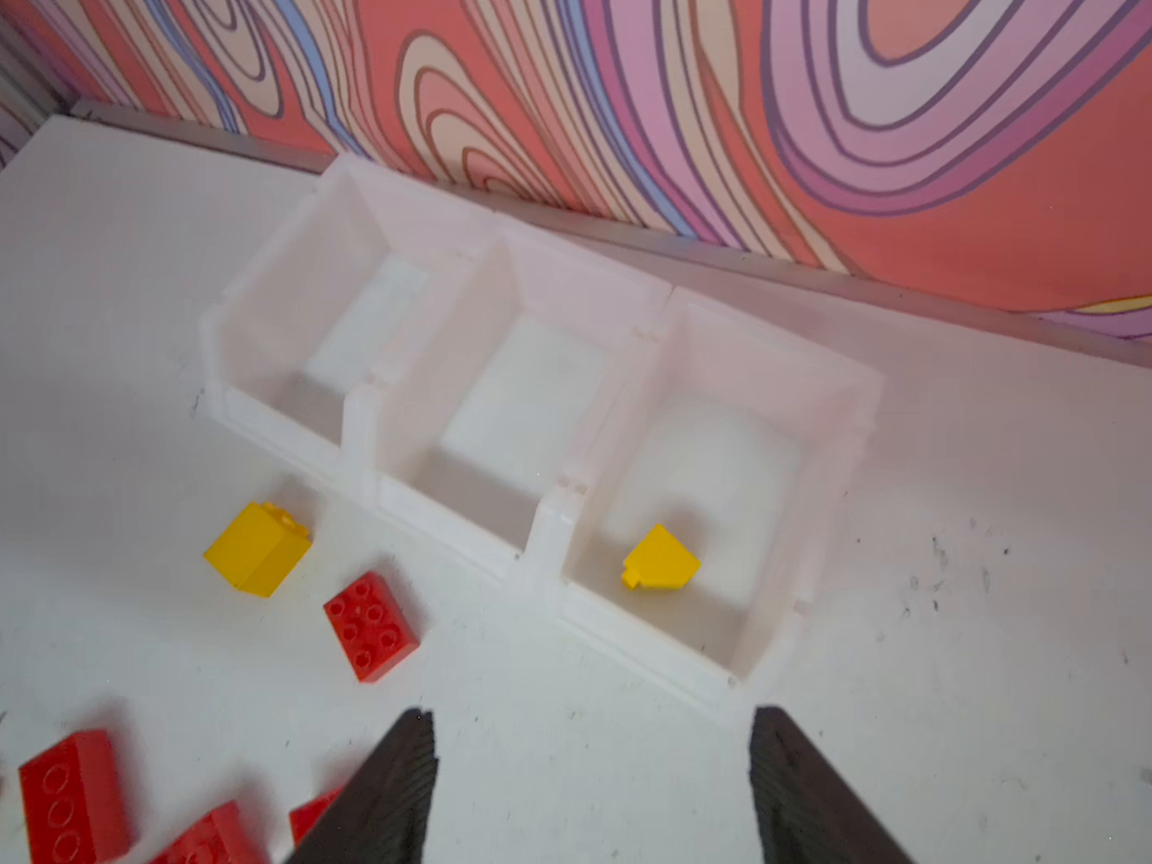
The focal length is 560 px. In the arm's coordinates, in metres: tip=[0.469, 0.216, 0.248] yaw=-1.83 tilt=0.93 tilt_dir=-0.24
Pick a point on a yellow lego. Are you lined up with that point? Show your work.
Yellow lego: at (661, 563)
Going straight down, the gripper lands at: (605, 727)
Gap right in the picture ≈ 0.032 m
Gap up in the picture ≈ 0.075 m
Picture right, in the arm's axes = (cos(yaw), sin(yaw)) = (cos(-1.83), sin(-1.83)) = (-0.256, -0.967)
Picture up, in the arm's axes = (-sin(yaw), cos(yaw)) = (0.967, -0.256)
Move = gap right · picture right + gap up · picture up = 0.032 · (-0.256, -0.967) + 0.075 · (0.967, -0.256) = (0.064, -0.050) m
Target = tip + move = (0.469, 0.216) + (0.064, -0.050) = (0.533, 0.166) m
Length of the move = √(0.064² + (-0.050)²) = 0.081 m
Lined up (within 0.02 m)? 0.081 ≥ 0.02, so no
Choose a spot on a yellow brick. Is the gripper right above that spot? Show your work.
Yellow brick: at (265, 543)
Going straight down, the gripper lands at: (605, 727)
Gap right in the picture ≈ -0.198 m
Gap up in the picture ≈ 0.089 m
Picture right, in the arm's axes = (cos(yaw), sin(yaw)) = (cos(-1.83), sin(-1.83)) = (-0.256, -0.967)
Picture up, in the arm's axes = (-sin(yaw), cos(yaw)) = (0.967, -0.256)
Move = gap right · picture right + gap up · picture up = -0.198 · (-0.256, -0.967) + 0.089 · (0.967, -0.256) = (0.137, 0.169) m
Target = tip + move = (0.469, 0.216) + (0.137, 0.169) = (0.606, 0.385) m
Length of the move = √(0.137² + 0.169²) = 0.218 m
Lined up (within 0.02 m)? 0.218 ≥ 0.02, so no
